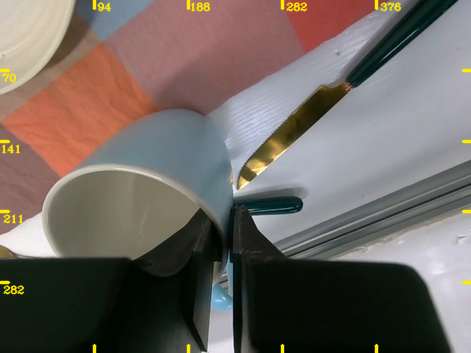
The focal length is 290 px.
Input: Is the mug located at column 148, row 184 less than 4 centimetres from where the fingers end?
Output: no
